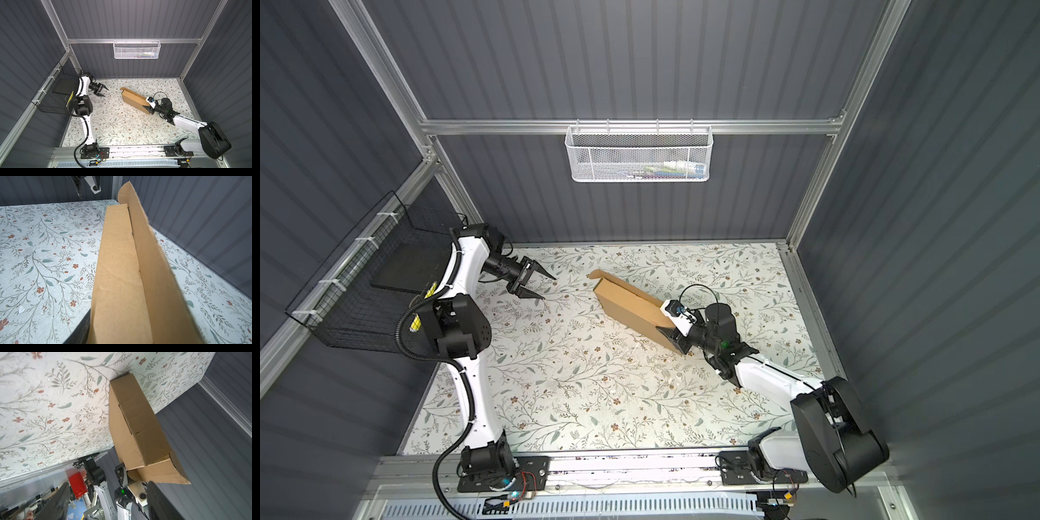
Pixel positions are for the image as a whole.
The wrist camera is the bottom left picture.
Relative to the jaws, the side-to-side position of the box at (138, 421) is 55 millimeters right.
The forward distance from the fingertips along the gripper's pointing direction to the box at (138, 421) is 129 millimeters.
